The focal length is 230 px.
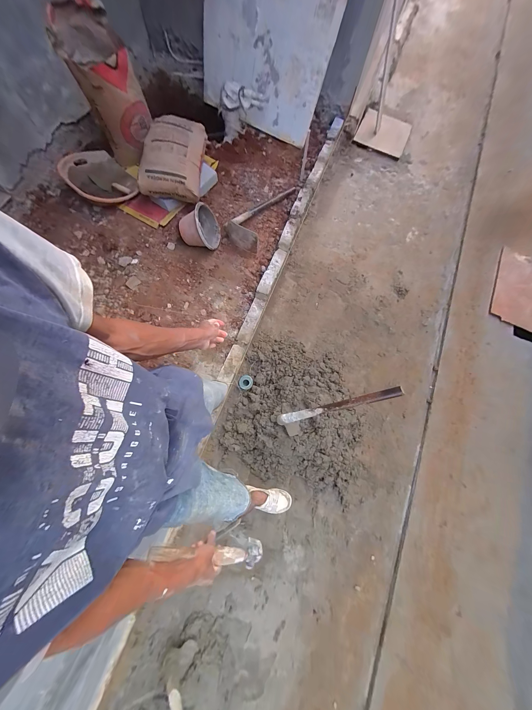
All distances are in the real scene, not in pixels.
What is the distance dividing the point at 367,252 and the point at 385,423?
1.293m

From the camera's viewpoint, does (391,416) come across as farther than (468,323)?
No

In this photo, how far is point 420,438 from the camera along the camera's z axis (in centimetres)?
147.9

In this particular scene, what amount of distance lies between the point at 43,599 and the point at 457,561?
194.8cm

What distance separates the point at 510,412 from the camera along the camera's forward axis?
1.567 m

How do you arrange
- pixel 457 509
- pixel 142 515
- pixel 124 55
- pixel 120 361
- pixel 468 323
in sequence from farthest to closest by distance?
pixel 468 323, pixel 457 509, pixel 124 55, pixel 142 515, pixel 120 361

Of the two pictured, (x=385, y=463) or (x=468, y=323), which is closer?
(x=385, y=463)

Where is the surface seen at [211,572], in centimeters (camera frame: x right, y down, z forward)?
(-12.2, 48.1, 50.5)

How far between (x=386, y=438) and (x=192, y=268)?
168.1 centimetres

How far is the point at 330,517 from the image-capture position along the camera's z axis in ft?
4.363

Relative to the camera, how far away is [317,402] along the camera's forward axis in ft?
4.244

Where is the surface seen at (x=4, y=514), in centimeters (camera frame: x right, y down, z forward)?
(-17.2, 10.5, 15.0)

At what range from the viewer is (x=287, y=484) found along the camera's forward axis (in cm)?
131.8

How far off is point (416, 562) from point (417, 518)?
0.226 metres

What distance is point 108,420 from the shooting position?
24.7 cm

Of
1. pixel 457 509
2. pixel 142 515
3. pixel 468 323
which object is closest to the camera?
pixel 142 515

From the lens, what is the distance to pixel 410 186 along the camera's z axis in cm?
189.8

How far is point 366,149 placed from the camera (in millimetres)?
1888

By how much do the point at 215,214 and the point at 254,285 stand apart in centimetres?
56.8

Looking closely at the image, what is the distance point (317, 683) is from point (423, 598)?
689 millimetres

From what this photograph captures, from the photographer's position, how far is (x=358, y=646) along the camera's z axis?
119.7 cm

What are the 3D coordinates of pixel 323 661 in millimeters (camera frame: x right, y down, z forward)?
(294, 1564, 1163)

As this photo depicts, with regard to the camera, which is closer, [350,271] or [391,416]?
[391,416]
